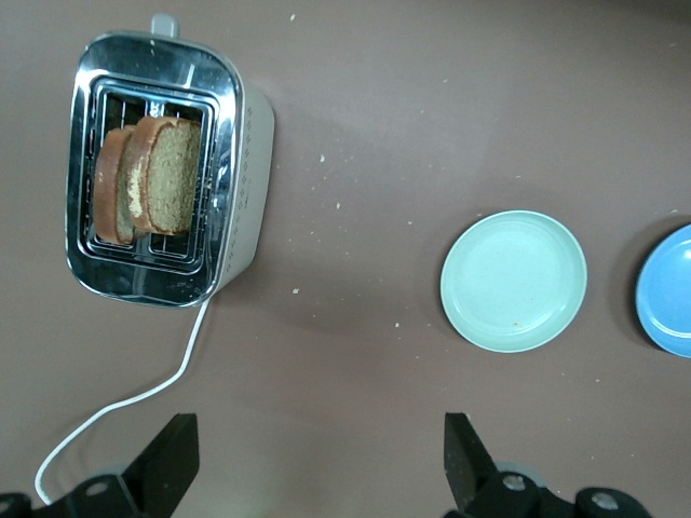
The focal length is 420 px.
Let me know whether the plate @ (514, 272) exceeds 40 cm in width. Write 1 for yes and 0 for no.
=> 0
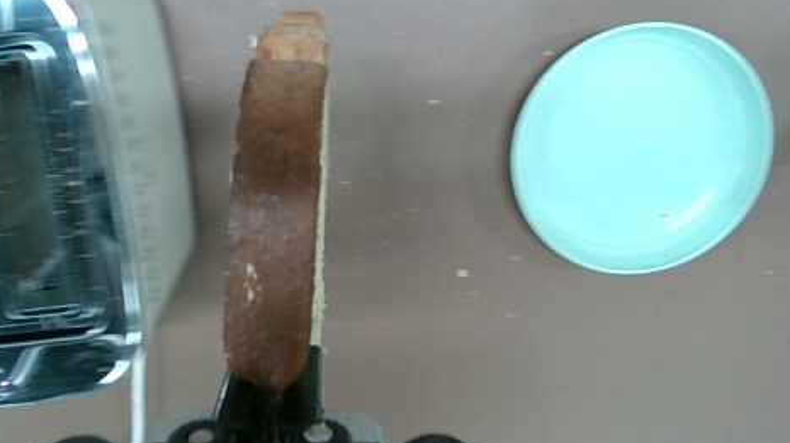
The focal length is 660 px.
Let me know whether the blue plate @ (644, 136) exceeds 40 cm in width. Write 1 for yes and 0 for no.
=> 0
